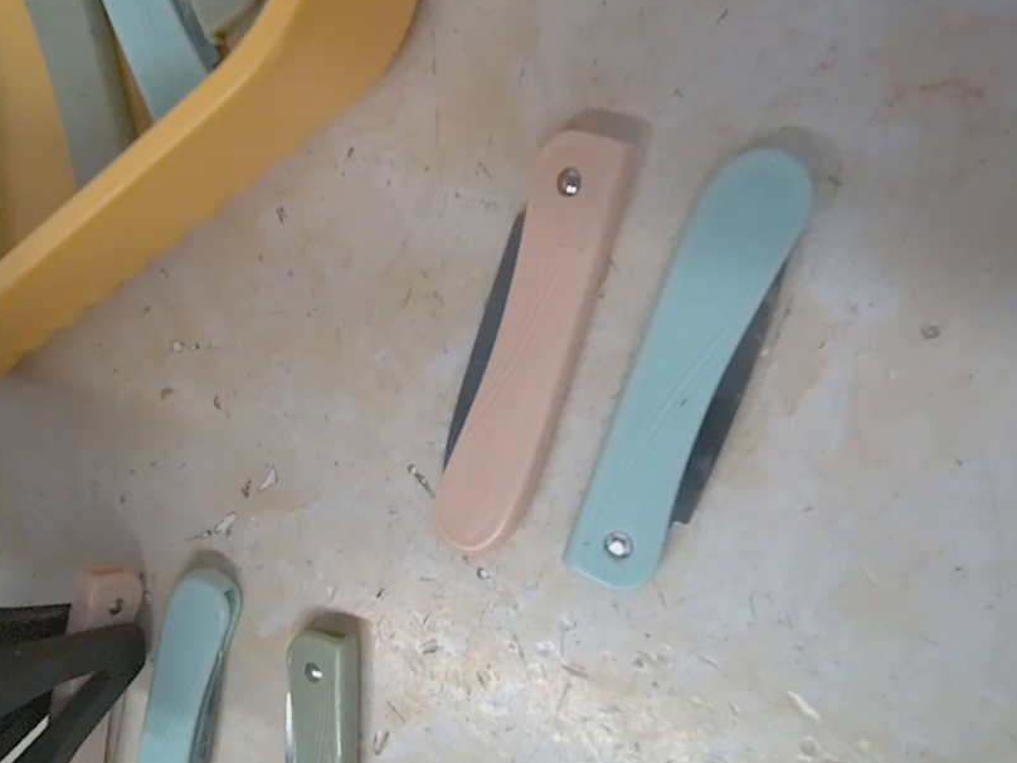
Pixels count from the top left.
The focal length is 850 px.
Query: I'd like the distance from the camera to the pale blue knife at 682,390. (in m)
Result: ~0.190 meters
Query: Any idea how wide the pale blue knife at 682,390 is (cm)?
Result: ~2.4 centimeters
